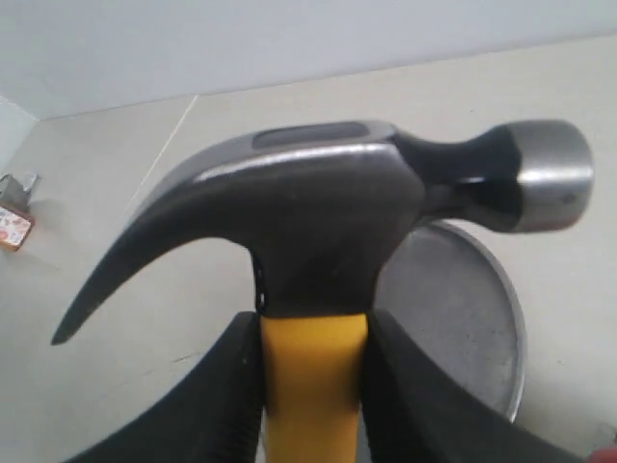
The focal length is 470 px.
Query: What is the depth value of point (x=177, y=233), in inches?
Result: The camera is separated from point (x=177, y=233) by 3.2 in.
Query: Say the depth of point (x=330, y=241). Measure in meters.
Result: Point (x=330, y=241) sits 0.084 m from the camera.
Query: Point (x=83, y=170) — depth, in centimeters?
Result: From the lens, point (x=83, y=170) is about 111.7 cm away.
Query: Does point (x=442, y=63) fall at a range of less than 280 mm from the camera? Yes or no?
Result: No.
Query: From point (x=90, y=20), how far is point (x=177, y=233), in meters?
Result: The distance from point (x=90, y=20) to point (x=177, y=233) is 0.834 m.
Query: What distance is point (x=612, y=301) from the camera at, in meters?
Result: The distance from the camera to point (x=612, y=301) is 0.258 m.
